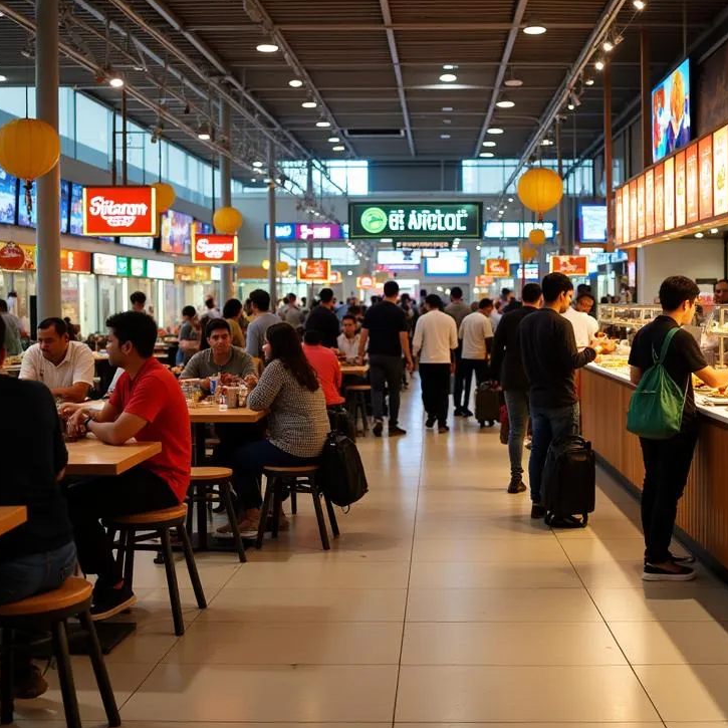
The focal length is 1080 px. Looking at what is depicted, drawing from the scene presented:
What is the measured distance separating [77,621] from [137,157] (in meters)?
22.7

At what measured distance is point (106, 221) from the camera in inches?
554

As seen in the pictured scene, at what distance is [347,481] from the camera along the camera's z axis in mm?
6736

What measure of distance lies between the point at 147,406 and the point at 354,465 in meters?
2.05

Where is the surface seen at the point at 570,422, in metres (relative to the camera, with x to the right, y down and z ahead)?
(1.45, 0.41, 7.53)

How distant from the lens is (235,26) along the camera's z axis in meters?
14.3

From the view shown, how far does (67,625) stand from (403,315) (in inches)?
316

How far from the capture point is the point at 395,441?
12364mm

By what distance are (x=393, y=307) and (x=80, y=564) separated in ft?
26.0

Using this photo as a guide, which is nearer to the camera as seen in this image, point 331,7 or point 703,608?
point 703,608

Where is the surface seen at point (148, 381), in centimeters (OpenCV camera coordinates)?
(-101, 8, 515)

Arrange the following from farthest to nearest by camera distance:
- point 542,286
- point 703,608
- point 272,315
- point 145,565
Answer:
point 272,315 > point 542,286 > point 145,565 > point 703,608

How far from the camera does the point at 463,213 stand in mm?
19326

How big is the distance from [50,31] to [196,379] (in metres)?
4.64

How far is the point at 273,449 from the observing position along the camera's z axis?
6932 mm

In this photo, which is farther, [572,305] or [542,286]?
[572,305]

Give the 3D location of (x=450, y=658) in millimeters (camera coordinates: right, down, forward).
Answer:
(374, 1271, 4662)

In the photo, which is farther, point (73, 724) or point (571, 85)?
point (571, 85)

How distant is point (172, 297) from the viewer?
2944 centimetres

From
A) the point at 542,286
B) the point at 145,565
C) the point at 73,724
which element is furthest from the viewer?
the point at 542,286

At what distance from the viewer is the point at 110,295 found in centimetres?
2419

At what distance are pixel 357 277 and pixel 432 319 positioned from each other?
81.5ft

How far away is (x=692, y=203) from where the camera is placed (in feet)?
33.9
